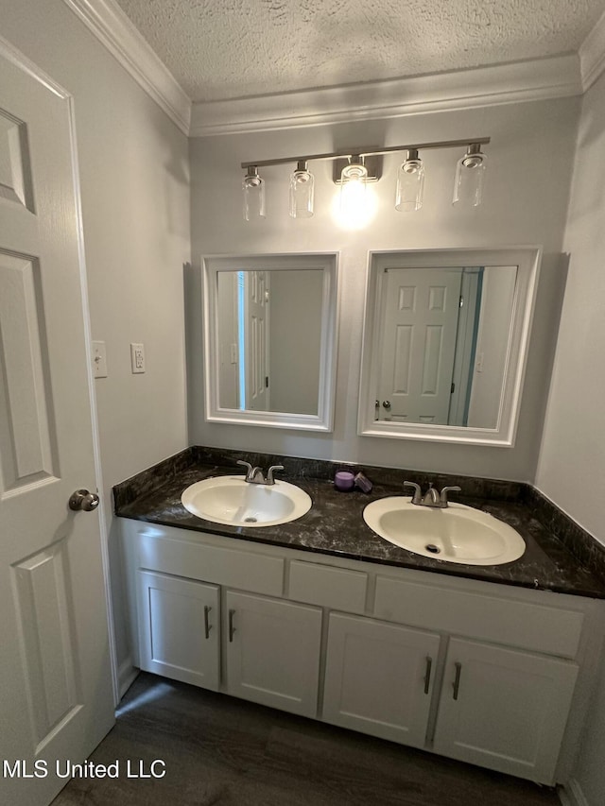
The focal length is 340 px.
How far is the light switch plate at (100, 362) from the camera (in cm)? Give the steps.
Edges: (97, 340), (100, 378)
Real span ≈ 12.6 cm
Span in the image = √((100 − 97)² + (378 − 340)²) = 38 px
Distance = focal length × real span / span in the image = 340 × 12.6 / 38 = 112.7 cm
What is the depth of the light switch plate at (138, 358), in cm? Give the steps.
Edges: (137, 343), (138, 374)
Real span ≈ 11.8 cm
Span in the image = √((138 − 137)² + (374 − 343)²) = 31 px
Distance = focal length × real span / span in the image = 340 × 11.8 / 31 = 129.4 cm
